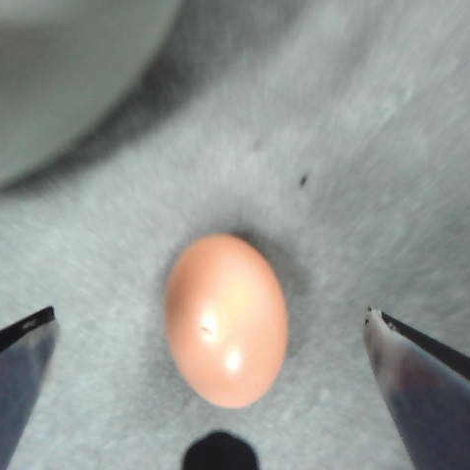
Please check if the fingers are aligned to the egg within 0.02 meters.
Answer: yes
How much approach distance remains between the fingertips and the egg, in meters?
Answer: 0.014
